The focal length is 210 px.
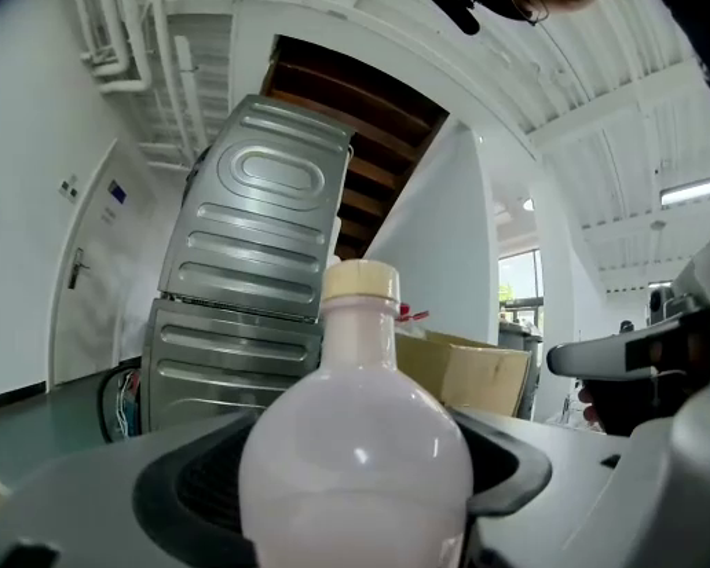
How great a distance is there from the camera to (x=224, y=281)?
51.5 centimetres

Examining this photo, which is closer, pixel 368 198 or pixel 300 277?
pixel 300 277

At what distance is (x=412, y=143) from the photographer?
151.4 centimetres

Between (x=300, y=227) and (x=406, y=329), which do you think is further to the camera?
(x=406, y=329)

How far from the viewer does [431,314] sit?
124.9 centimetres

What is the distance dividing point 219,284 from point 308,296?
10.00 inches

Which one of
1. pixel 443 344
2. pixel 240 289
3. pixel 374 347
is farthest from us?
pixel 240 289

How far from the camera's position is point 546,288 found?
4.157ft

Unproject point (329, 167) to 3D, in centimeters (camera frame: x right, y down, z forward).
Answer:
(-9.1, -42.6, 71.2)

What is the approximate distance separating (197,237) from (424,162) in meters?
1.710

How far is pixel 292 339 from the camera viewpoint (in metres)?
0.564

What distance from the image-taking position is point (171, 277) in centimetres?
45.4

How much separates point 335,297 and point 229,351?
549 millimetres

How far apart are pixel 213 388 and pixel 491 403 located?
0.823 metres

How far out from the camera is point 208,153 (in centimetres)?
54.4

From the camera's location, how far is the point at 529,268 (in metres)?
4.784

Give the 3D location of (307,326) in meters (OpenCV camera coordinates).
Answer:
(-0.140, 0.124, 0.590)
